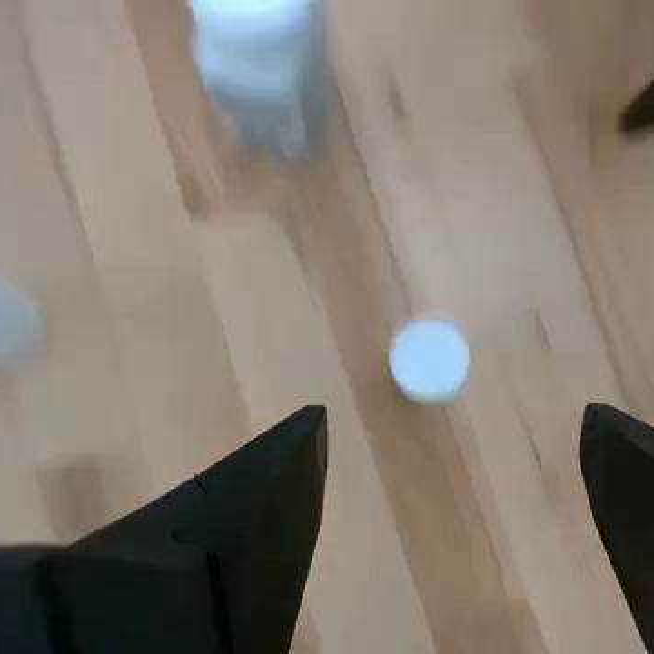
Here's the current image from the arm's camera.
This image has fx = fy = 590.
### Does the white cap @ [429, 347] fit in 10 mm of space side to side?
no

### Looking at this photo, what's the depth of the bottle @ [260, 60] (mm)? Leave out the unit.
190

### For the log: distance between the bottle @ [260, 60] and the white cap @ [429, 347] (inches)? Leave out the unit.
4.2

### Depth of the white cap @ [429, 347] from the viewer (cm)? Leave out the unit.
19.3

